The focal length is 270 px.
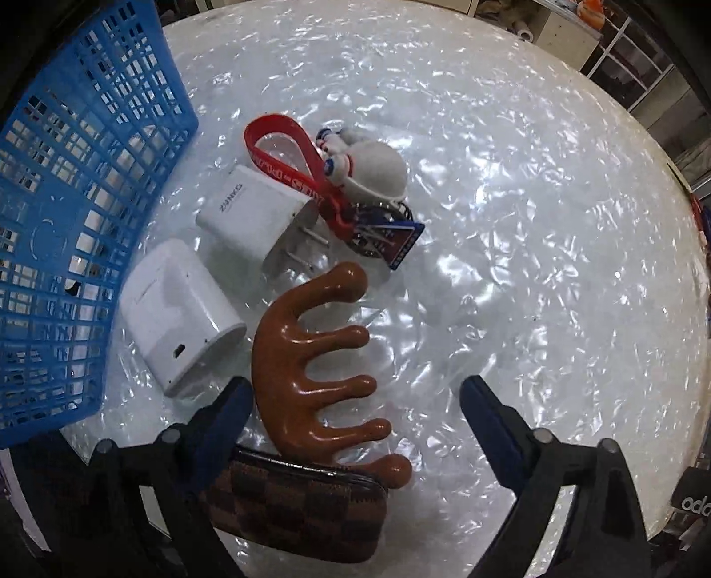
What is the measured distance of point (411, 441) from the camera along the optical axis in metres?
0.154

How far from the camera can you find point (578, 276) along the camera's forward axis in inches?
6.66

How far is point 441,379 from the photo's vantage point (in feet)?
0.524

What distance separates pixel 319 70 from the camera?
201mm

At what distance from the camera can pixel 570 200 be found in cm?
17.9

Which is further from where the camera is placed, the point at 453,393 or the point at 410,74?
the point at 410,74

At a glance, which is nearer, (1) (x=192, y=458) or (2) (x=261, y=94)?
(1) (x=192, y=458)

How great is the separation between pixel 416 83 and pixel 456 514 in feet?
1.208

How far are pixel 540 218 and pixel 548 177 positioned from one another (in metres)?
0.050

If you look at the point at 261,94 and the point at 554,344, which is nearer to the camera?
the point at 554,344

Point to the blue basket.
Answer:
[80,222]

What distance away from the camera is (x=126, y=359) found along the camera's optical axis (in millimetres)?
159

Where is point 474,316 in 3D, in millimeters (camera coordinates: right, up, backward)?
(76, -10, -166)

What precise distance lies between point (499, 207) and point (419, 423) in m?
0.163

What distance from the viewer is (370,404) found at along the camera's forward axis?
6.18 inches

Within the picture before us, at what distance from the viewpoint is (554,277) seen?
16.9 centimetres

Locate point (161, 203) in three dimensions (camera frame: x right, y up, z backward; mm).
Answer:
(-168, 85, -179)

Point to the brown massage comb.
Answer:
(307,356)

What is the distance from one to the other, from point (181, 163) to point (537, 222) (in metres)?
0.307
